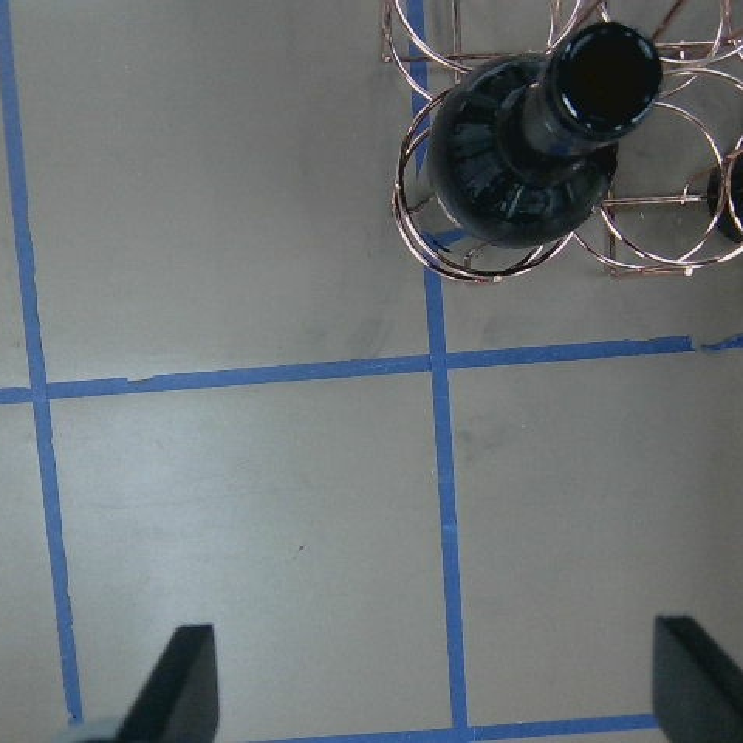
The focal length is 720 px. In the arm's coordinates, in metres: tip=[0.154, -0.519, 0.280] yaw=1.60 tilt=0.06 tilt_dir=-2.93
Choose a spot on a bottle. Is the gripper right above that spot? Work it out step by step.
Bottle: at (525, 132)
Spot straight below the gripper: (403, 452)
Gap right in the picture ≈ 0.034 m
Gap up in the picture ≈ 0.128 m
Picture right, in the arm's axes = (cos(yaw), sin(yaw)) = (cos(1.60), sin(1.60)) = (-0.029, 1.000)
Picture up, in the arm's axes = (-sin(yaw), cos(yaw)) = (-1.000, -0.029)
Move = gap right · picture right + gap up · picture up = 0.034 · (-0.029, 1.000) + 0.128 · (-1.000, -0.029) = (-0.129, 0.030) m
Goal = tip + move = (0.154, -0.519) + (-0.129, 0.030) = (0.025, -0.489) m
Length of the move = √((-0.129)² + 0.030²) = 0.132 m
Lined up (within 0.02 m)? 0.132 ≥ 0.02, so no
